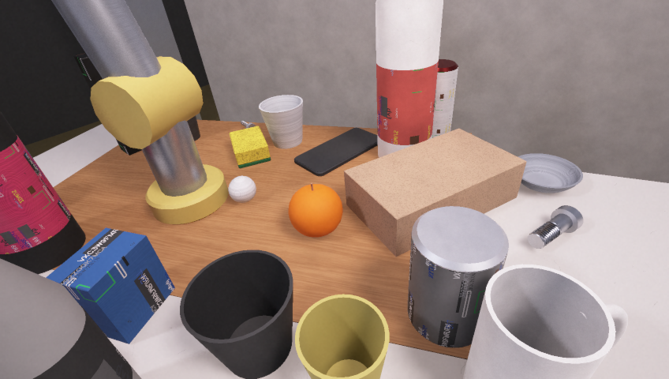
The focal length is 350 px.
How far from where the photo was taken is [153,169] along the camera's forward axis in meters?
0.468

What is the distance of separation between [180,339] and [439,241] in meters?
0.271

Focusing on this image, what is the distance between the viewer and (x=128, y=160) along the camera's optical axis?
2.173 feet

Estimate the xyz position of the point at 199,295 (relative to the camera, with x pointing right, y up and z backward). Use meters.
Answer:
(-0.118, -0.093, -0.305)

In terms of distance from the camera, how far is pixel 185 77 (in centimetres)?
44.0

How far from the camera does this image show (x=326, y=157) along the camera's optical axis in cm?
59.1

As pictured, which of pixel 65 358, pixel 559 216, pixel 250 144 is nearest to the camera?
pixel 65 358

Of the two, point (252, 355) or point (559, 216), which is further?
point (559, 216)

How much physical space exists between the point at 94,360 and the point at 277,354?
0.132 metres

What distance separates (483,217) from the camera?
0.291 m

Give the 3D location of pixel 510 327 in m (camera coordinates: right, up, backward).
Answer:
(0.143, -0.112, -0.283)

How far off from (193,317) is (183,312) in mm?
17

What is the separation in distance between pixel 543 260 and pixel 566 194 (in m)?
0.139

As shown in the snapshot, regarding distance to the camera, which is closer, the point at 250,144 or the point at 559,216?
the point at 559,216

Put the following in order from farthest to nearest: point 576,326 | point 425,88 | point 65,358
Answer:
point 425,88 → point 576,326 → point 65,358

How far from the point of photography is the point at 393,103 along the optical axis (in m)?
0.505

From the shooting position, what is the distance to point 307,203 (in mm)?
411

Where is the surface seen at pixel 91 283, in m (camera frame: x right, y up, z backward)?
(-0.212, -0.082, -0.304)

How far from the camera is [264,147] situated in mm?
596

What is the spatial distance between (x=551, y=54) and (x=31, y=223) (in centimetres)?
91.5

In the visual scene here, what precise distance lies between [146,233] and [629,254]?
0.595 meters

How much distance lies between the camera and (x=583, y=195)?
0.470m

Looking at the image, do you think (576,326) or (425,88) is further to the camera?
(425,88)
